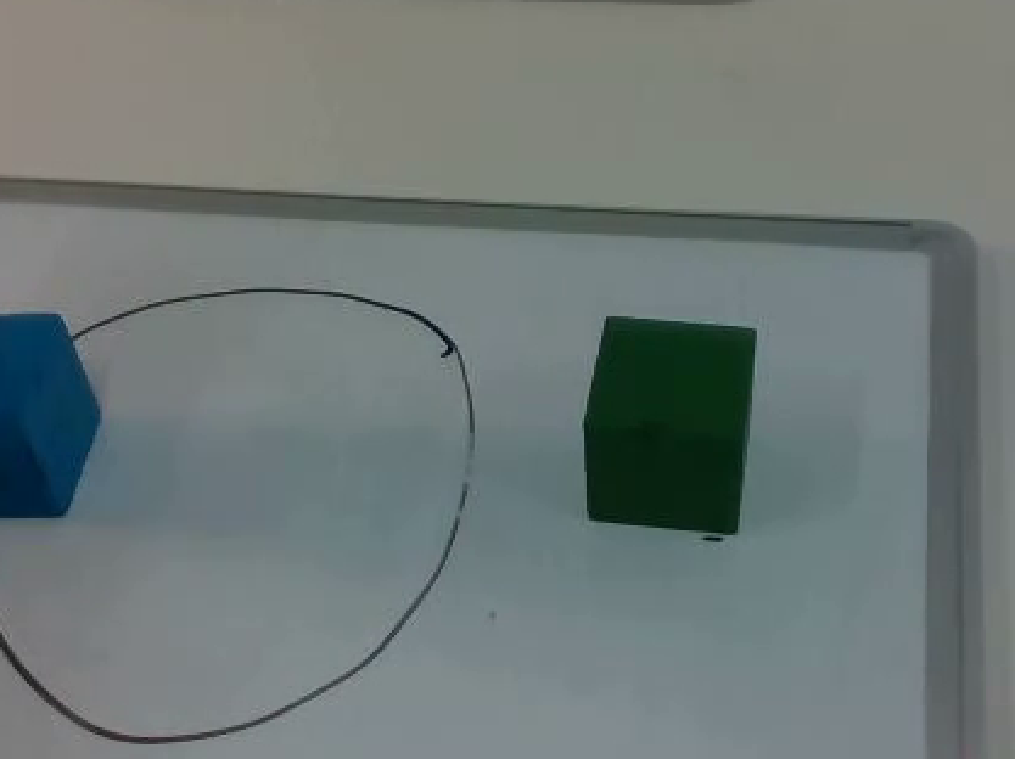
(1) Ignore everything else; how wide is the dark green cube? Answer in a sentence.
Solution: That'd be about 2.0 in.
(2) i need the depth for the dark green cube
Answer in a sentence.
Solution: I'd say 17.9 in.
